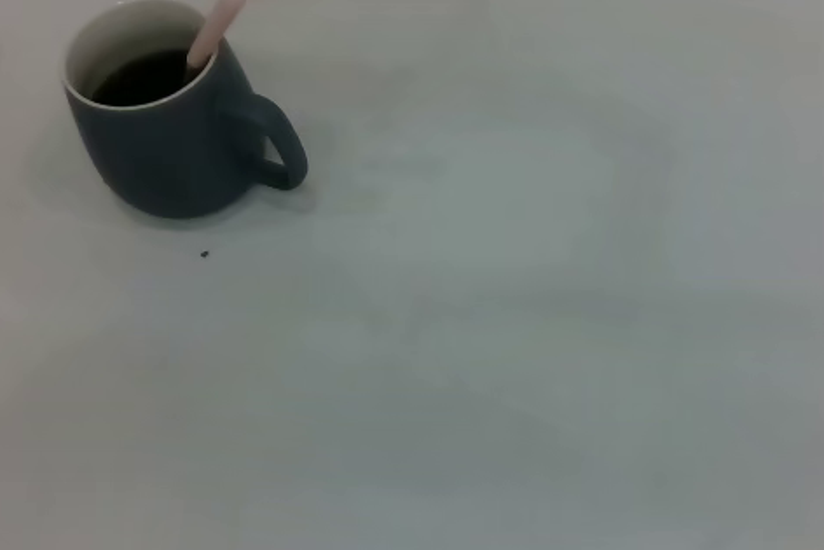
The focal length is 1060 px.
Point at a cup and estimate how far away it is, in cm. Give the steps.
Location: (173, 159)
Opposite edges: (89, 154), (246, 76)
Size in the image = sqrt((246 - 89)**2 + (154 - 76)**2) = 175 px
True size ~ 8.0 cm
Distance from the camera = focal length * true size / size in the image = 1060 * 8.0 / 175 = 48.5 cm
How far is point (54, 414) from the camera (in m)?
0.478
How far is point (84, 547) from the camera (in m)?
0.448
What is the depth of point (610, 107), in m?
0.553
